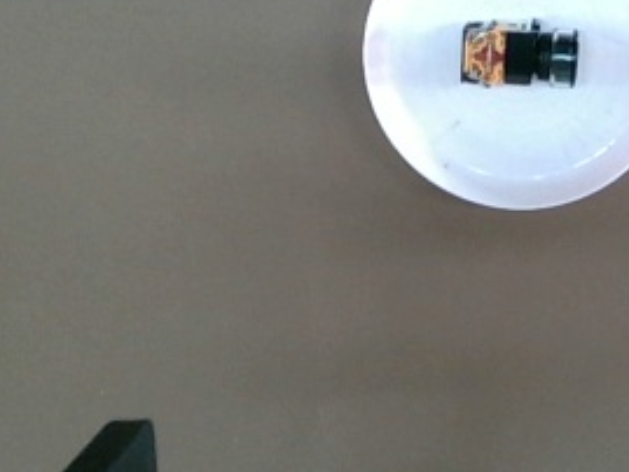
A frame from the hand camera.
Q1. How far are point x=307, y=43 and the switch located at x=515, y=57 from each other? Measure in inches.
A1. 5.1 inches.

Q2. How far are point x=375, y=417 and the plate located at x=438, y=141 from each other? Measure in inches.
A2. 7.9 inches.

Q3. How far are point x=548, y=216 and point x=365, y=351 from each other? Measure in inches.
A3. 6.0 inches.

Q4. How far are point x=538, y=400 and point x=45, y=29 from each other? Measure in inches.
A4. 15.4 inches.

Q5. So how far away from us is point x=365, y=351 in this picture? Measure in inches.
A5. 24.2 inches.

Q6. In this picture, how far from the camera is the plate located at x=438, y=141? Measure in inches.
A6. 21.6 inches.

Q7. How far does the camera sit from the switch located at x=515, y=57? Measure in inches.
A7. 19.4 inches.

